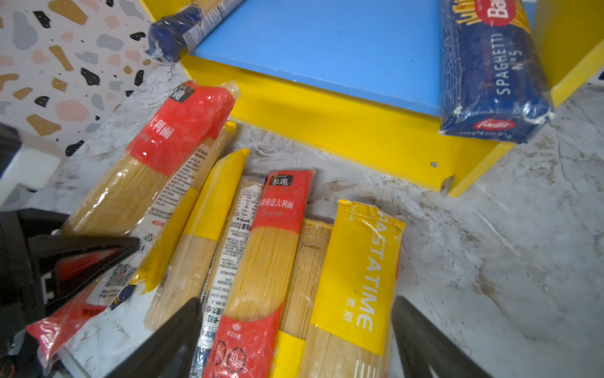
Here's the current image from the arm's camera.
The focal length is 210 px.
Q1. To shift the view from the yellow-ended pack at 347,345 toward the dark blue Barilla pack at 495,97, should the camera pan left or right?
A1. Right.

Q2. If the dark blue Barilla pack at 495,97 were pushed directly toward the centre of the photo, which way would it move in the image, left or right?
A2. Left.

